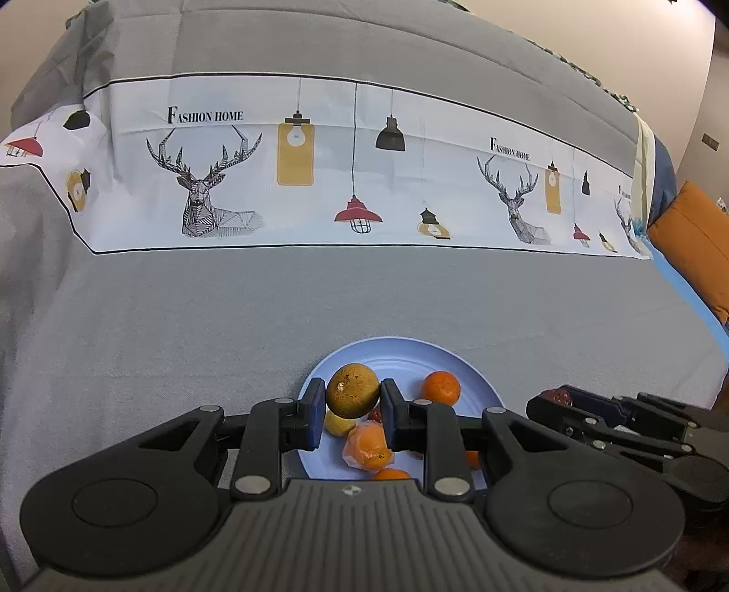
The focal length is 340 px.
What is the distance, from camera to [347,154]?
21.15 inches

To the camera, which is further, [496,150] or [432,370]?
[496,150]

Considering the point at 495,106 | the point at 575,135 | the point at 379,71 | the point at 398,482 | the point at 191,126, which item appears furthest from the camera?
the point at 575,135

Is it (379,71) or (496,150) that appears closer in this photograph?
(379,71)

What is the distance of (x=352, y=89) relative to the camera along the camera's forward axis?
1.651 feet

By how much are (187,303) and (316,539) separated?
0.357 metres

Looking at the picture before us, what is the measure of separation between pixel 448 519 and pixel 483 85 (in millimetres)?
760

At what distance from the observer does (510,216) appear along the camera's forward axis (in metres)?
0.657

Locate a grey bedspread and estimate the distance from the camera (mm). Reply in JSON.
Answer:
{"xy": [182, 328], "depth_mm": 324}

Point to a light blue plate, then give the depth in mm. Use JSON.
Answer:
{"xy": [410, 349], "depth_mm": 341}

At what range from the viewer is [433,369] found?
338 millimetres

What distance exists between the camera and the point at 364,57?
1.587 feet

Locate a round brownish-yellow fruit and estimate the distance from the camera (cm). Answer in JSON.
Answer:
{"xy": [353, 390], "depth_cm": 14.0}

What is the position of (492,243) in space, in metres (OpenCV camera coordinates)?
(0.261, -0.116, 0.598)

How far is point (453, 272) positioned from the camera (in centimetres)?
50.0

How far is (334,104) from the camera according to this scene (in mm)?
506

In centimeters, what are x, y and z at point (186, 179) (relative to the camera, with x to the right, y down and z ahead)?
(-26.7, -20.0, 46.8)

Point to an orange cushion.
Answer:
[697, 237]

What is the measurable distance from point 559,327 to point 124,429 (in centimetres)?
56.6

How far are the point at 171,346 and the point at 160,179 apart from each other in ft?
1.035

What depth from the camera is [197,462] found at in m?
0.066

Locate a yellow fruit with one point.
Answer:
[338,424]
